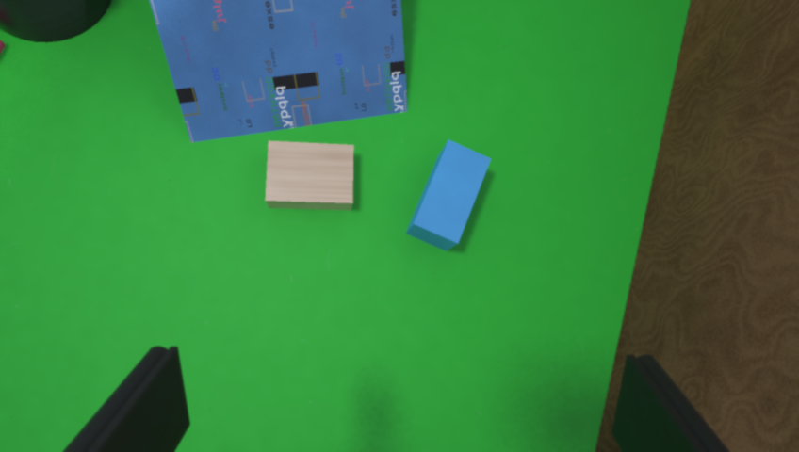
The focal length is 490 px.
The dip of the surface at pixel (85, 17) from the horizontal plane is 90°.
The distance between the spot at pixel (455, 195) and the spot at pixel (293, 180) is 9.4 cm.
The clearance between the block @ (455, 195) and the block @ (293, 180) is 3.6 cm.
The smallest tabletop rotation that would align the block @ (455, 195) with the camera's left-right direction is 67°.
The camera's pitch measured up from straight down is 14°.
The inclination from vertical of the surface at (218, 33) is 50°.
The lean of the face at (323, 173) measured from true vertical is 90°.
